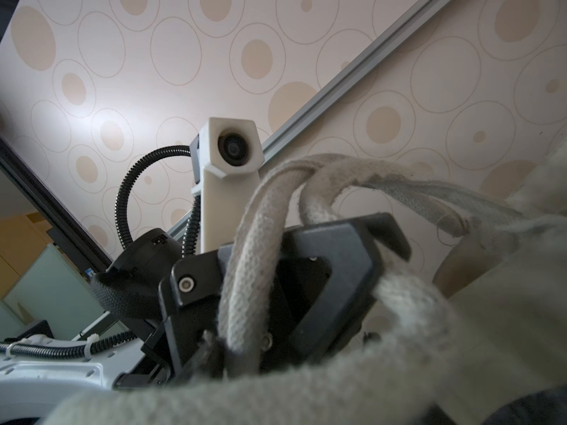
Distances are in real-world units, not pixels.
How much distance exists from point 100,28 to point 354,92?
19.55 inches

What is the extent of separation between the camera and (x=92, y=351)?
0.249 meters

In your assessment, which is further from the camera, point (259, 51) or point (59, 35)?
point (59, 35)

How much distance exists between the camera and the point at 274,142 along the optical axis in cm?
43.7

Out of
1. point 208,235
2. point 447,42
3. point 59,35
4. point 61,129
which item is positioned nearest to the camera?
point 208,235

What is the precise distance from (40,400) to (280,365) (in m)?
0.272

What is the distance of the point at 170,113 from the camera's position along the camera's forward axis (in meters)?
0.487

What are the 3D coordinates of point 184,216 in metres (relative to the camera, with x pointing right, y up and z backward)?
(-0.213, -0.008, -0.522)

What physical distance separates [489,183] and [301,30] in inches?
16.13

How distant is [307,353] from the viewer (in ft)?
0.278

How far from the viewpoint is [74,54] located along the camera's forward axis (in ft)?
1.621

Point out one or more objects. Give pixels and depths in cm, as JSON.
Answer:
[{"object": "strap", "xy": [248, 265], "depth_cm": 8.4}]

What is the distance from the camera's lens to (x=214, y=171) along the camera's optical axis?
0.470 ft

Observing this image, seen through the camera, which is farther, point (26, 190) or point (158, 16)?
point (26, 190)

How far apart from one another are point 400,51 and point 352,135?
139 mm

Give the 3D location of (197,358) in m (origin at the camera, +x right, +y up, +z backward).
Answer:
(-0.028, -0.044, -0.079)

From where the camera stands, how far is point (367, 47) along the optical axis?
38.1 cm

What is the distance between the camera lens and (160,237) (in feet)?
0.646
